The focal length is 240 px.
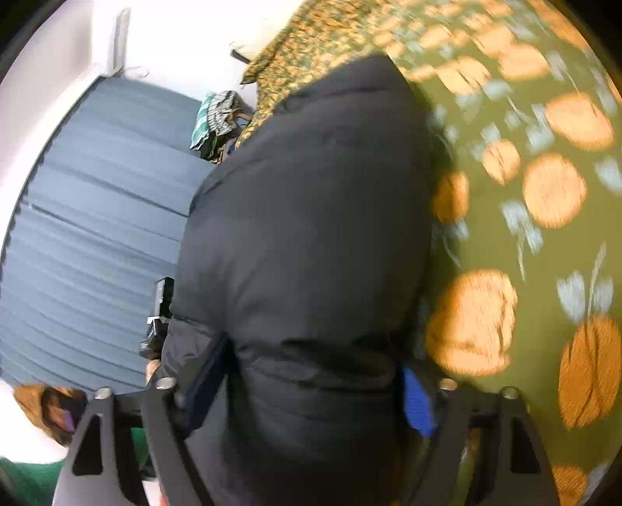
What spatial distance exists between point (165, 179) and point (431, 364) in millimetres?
2088

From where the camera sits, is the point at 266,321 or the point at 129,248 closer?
the point at 266,321

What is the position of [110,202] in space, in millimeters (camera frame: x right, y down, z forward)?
(-1510, -520, 1357)

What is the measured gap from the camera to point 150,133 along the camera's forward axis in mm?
1533

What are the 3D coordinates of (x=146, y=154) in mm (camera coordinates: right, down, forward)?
(-1323, -963, 1516)

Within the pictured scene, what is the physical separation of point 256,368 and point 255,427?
26mm

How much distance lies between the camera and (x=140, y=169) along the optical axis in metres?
1.49

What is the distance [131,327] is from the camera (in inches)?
55.32

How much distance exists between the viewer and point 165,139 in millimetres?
1629

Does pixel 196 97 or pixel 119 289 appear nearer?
pixel 119 289

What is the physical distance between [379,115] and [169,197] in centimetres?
197.3

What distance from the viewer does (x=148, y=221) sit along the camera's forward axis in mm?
1557

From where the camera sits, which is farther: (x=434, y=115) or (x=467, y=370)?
(x=434, y=115)

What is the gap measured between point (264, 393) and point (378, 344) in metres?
0.05

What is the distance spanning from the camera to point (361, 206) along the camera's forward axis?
93mm

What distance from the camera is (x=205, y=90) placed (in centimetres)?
166.4

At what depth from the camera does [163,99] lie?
1.58m
